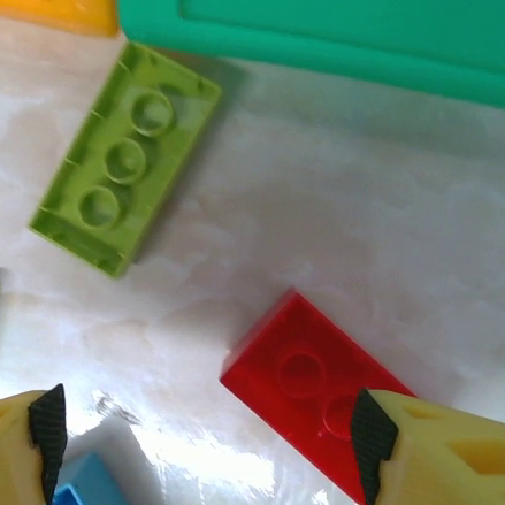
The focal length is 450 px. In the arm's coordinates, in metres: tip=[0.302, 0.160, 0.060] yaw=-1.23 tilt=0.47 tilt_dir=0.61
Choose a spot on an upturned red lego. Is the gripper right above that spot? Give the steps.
Upturned red lego: at (314, 381)
Spot straight below the gripper: (221, 373)
Gap right in the image ≈ 0.025 m
Gap up in the image ≈ -0.001 m
Image right, in the arm's axes = (cos(yaw), sin(yaw)) = (cos(-1.23), sin(-1.23)) = (0.334, -0.942)
Image up, in the arm's axes = (-sin(yaw), cos(yaw)) = (0.942, 0.334)
Move = gap right · image right + gap up · image up = 0.025 · (0.334, -0.942) + (-0.001) · (0.942, 0.334) = (0.007, -0.024) m
Target = tip + move = (0.302, 0.160) + (0.007, -0.024) = (0.309, 0.136) m
Length of the move = √(0.007² + (-0.024)²) = 0.025 m
Lined up (within 0.02 m)? 0.025 ≥ 0.02, so no
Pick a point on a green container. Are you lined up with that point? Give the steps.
Green container: at (354, 18)
Spot straight below the gripper: (221, 373)
Gap right in the image ≈ 0.033 m
Gap up in the image ≈ 0.087 m
Image right, in the arm's axes = (cos(yaw), sin(yaw)) = (cos(-1.23), sin(-1.23)) = (0.334, -0.942)
Image up, in the arm's axes = (-sin(yaw), cos(yaw)) = (0.942, 0.334)
Move = gap right · image right + gap up · image up = 0.033 · (0.334, -0.942) + 0.087 · (0.942, 0.334) = (0.093, -0.002) m
Target = tip + move = (0.302, 0.160) + (0.093, -0.002) = (0.395, 0.158) m
Length of the move = √(0.093² + (-0.002)²) = 0.093 m
Lined up (within 0.02 m)? 0.093 ≥ 0.02, so no
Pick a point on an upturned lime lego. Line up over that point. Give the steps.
Upturned lime lego: at (127, 159)
Spot straight below the gripper: (221, 373)
Gap right in the image ≈ -0.029 m
Gap up in the image ≈ 0.060 m
Image right, in the arm's axes = (cos(yaw), sin(yaw)) = (cos(-1.23), sin(-1.23)) = (0.334, -0.942)
Image up, in the arm's axes = (-sin(yaw), cos(yaw)) = (0.942, 0.334)
Move = gap right · image right + gap up · image up = -0.029 · (0.334, -0.942) + 0.060 · (0.942, 0.334) = (0.047, 0.047) m
Target = tip + move = (0.302, 0.160) + (0.047, 0.047) = (0.349, 0.207) m
Length of the move = √(0.047² + 0.047²) = 0.066 m
Lined up already (within 0.02 m)? 0.066 ≥ 0.02, so no
